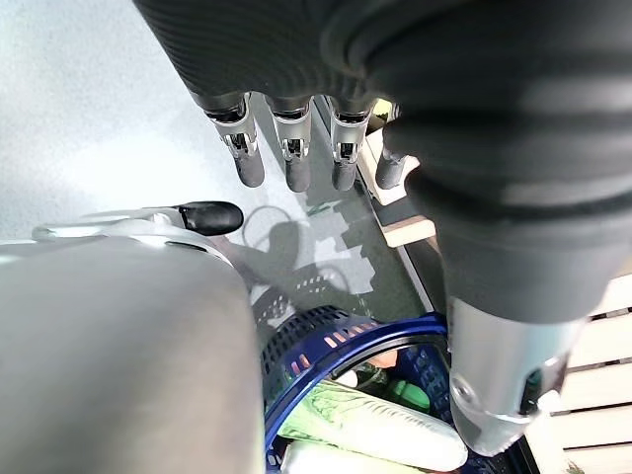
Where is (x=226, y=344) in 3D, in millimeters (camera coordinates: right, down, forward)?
(-45, 41, 146)

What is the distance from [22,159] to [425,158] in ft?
2.524

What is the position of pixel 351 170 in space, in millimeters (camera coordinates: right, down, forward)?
(16, -50, 179)

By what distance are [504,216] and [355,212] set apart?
705 mm

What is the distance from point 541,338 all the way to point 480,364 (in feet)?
0.062

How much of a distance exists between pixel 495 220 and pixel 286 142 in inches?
5.05

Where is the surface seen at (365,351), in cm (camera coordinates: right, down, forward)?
(5.5, 11.9, 39.3)

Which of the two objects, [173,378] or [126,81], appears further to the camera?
[126,81]

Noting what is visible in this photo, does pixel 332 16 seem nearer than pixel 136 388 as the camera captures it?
Yes

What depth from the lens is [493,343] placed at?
0.074 m

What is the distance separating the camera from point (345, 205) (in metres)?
0.741

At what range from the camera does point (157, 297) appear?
145 mm

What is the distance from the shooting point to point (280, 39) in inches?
2.46

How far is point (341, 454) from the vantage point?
0.439 meters

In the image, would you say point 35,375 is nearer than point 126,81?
Yes

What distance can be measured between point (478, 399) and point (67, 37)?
819 mm

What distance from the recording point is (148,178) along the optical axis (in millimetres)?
618

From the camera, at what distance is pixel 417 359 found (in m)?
0.556

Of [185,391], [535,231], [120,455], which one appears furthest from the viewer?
[185,391]

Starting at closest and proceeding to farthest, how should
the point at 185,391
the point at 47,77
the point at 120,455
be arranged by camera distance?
the point at 120,455
the point at 185,391
the point at 47,77

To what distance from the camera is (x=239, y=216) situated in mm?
577

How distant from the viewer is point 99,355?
4.09 inches
